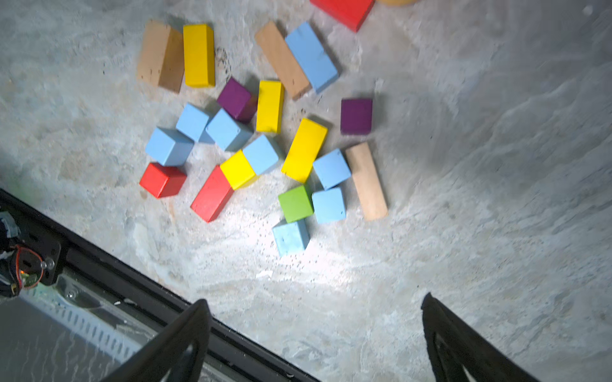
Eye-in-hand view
Input: So if I just push forward from here, do I pass within 3 cm of the purple cube at (355, 116)? (Y/N)
Output: N
Input: fingertips to the light sky-blue matte brick at (311, 56), forward component along the approach axis only?
Output: 19.2 cm
Input: Is the robot's tool lined up with the light sky-blue matte brick at (311, 56), allowing 4.9 cm of error? (Y/N)
Output: N
Input: How much space is there between your fingertips and the light blue cube at (169, 146)?
Output: 23.1 cm
Input: If we only count the gripper's forward direction, how far is the purple cube at (355, 116) from the fingertips?
Output: 15.1 cm
